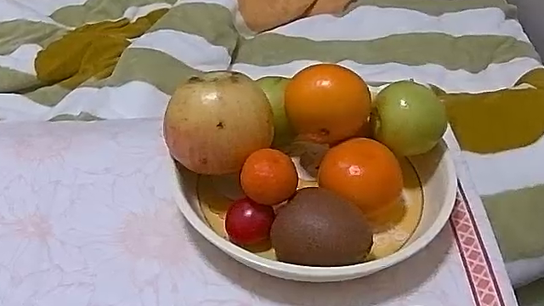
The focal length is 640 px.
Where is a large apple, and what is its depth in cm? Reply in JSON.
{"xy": [218, 121], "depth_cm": 39.2}
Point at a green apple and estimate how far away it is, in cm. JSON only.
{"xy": [408, 116], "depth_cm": 41.2}
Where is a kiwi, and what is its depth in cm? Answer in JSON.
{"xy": [320, 227], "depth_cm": 37.2}
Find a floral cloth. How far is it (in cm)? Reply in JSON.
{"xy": [102, 272], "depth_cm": 40.7}
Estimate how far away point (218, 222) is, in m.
0.43
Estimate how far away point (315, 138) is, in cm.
42.4
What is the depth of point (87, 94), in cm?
80.8
